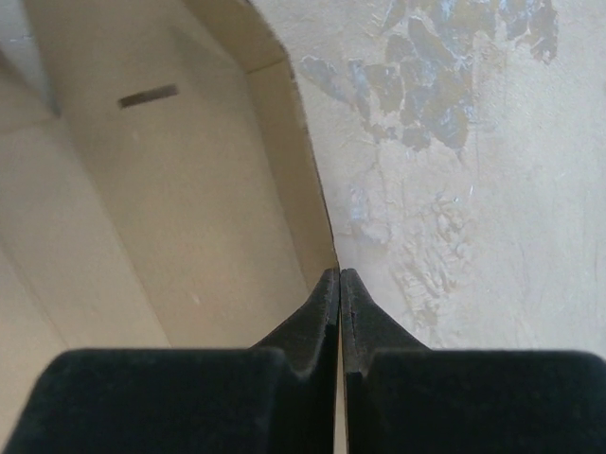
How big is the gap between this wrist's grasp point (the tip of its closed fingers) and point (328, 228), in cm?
7.2

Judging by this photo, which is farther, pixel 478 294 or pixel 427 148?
pixel 478 294

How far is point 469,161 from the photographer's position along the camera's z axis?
259 millimetres

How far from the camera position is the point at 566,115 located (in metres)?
0.268

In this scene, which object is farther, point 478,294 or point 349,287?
point 478,294

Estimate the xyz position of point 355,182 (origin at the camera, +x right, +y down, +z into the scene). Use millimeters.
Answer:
(32, -27, 244)

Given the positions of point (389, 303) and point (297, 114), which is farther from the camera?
point (389, 303)

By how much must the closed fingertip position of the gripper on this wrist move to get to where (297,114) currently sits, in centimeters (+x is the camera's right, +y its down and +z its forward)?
(-1.6, -7.4, 5.9)

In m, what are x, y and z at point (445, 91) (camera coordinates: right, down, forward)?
(0.086, -0.082, 0.241)

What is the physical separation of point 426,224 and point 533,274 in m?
0.111

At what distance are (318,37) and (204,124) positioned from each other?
75 mm

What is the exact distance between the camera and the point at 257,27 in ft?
0.653

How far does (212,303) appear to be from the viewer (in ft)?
0.779

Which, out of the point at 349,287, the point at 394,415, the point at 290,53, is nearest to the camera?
the point at 394,415

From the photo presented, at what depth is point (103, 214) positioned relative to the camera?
0.707 feet

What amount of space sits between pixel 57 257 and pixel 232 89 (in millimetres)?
122

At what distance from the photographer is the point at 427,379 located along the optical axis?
3.2 cm

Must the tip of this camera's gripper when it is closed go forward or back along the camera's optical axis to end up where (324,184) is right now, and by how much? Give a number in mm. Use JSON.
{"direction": "forward", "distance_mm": 91}

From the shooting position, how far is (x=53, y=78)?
19.4cm

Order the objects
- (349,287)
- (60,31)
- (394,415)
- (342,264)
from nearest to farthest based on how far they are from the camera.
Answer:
(394,415)
(349,287)
(60,31)
(342,264)

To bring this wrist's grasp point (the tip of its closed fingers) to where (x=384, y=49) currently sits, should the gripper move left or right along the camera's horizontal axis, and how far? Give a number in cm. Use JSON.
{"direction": "right", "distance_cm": 3.2}

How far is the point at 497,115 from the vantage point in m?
0.255

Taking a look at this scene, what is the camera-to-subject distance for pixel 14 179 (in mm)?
203

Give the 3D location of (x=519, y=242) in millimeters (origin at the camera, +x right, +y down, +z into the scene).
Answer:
(160, 12, 290)

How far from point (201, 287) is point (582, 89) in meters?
0.282

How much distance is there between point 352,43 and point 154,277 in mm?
165

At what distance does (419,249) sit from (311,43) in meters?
0.143
